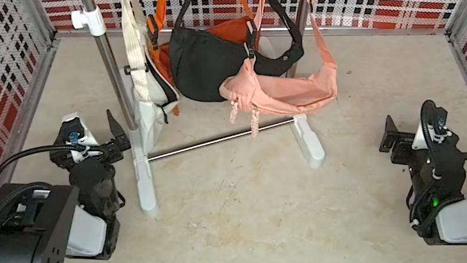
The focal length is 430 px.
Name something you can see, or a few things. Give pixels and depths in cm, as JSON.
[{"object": "black fanny pack", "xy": [201, 63], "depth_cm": 83.4}, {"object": "pink fanny pack", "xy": [255, 89], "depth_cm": 80.1}, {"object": "orange fanny pack", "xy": [162, 50], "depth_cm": 82.9}, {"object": "cream fanny pack", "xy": [149, 92], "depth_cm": 74.1}, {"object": "garment rack steel white", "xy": [89, 20], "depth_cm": 70.3}]
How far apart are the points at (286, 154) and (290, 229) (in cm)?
17.2
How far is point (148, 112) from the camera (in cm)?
76.2
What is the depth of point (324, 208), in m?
0.907
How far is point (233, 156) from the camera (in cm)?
98.6
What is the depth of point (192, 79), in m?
0.883
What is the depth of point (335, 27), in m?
1.283
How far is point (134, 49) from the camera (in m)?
0.695
